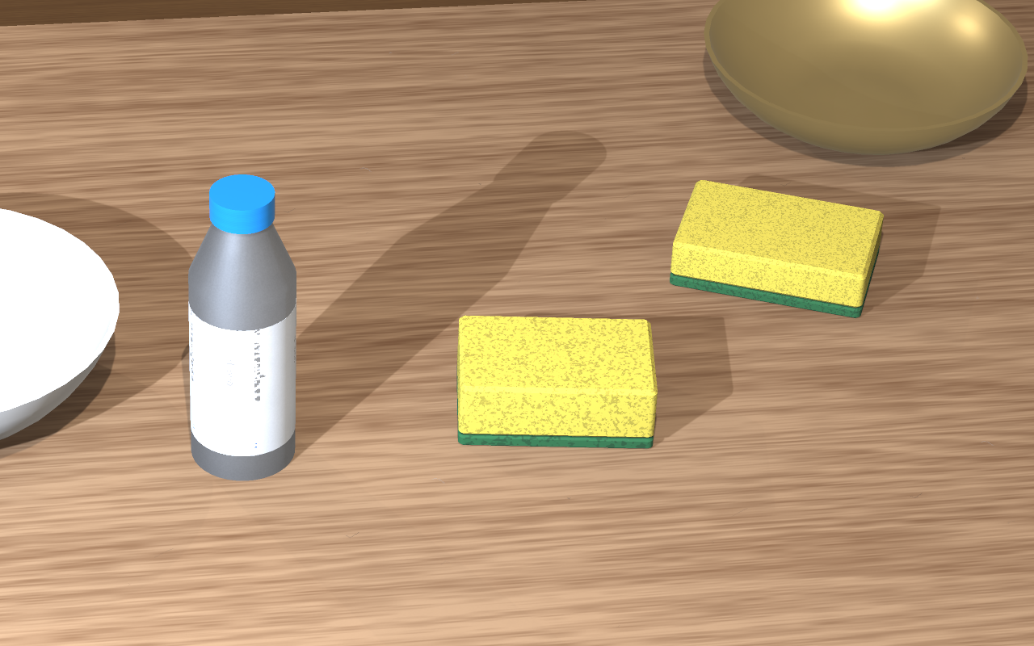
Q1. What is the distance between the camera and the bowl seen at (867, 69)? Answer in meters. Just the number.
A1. 1.87

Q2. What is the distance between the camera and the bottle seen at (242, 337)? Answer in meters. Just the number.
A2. 1.49

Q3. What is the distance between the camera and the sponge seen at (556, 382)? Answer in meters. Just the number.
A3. 1.56

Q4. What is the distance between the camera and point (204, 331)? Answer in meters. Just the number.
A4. 1.50

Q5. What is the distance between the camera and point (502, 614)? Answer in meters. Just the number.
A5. 1.47

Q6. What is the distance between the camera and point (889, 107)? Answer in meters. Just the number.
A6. 1.84

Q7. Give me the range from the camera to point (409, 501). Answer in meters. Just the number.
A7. 1.54

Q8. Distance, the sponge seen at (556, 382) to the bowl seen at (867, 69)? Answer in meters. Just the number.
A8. 0.40

